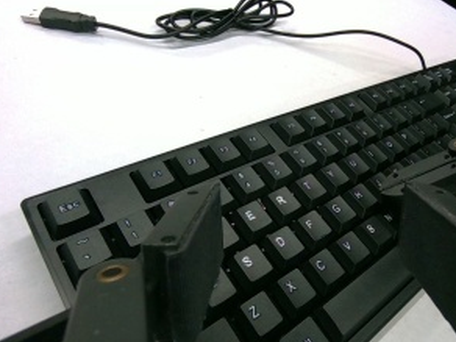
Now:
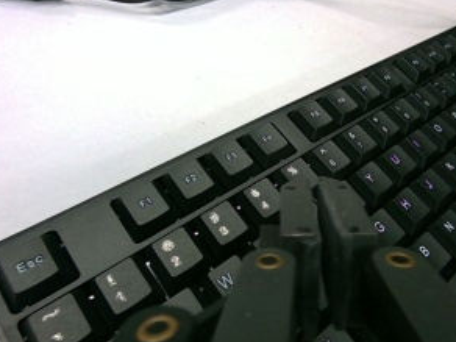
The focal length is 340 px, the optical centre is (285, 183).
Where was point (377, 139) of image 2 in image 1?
[339, 148]
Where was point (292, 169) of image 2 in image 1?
[271, 162]
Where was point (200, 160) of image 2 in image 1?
[200, 150]
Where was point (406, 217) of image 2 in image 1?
[358, 204]
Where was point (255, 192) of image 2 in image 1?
[240, 175]
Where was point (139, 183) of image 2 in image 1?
[153, 161]
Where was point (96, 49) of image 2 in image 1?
[120, 70]
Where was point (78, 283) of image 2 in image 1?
[105, 224]
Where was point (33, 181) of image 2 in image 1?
[66, 161]
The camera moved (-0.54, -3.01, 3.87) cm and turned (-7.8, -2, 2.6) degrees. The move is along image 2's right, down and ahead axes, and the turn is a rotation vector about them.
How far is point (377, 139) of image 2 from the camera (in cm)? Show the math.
In image 1: (339, 148)
Lens distortion: small
Corrected for the turn = (339, 148) rotated by (7.8, 2, -2.6) degrees = (350, 97)
Disparity in y = 97 - 139 = -42 px
Pixels from centre = 97 - 183 = -86 px
Depth = (focal length * move down - pixels from centre * move ahead) / disparity = (340 * (-3.01) - (-86) * 3.87) / (-42) = (-1023.4 - (-332.82)) / (-42) = -690.58 / (-42) = 16.4 cm
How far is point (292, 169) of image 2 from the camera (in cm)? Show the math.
In image 1: (271, 162)
Lens distortion: small
Corrected for the turn = (271, 162) rotated by (7.8, 2, -2.6) degrees = (281, 115)
Disparity in y = 115 - 169 = -54 px
Pixels from centre = 115 - 183 = -68 px
Depth = (focal length * move down - pixels from centre * move ahead) / disparity = (340 * (-3.01) - (-68) * 3.87) / (-54) = (-1023.4 - (-263.16)) / (-54) = -760.24 / (-54) = 14.1 cm
